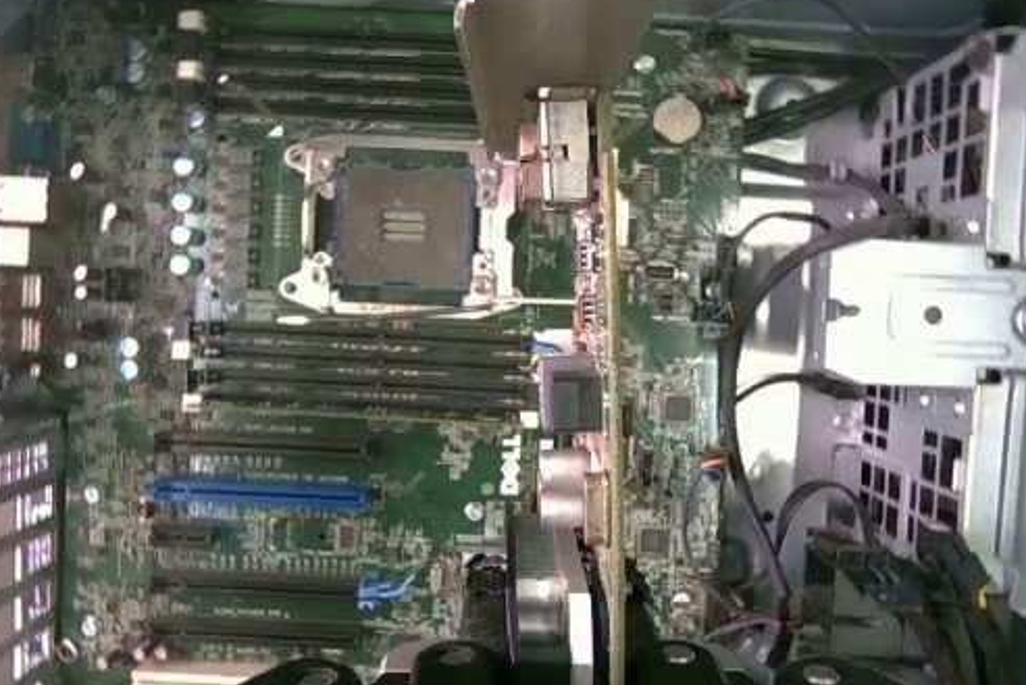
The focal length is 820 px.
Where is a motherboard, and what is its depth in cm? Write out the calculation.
Location: (323, 319)
Edges: (32, 368), (714, 384)
Size in pixels = sqrt((714 - 32)^2 + (384 - 368)^2) = 682 px
Actual size ≈ 29.2 cm
Depth = focal length * actual size / size in pixels = 820 * 29.2 / 682 = 35.1 cm
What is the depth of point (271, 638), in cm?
35.1
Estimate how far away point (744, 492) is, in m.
0.341
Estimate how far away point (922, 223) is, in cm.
29.3
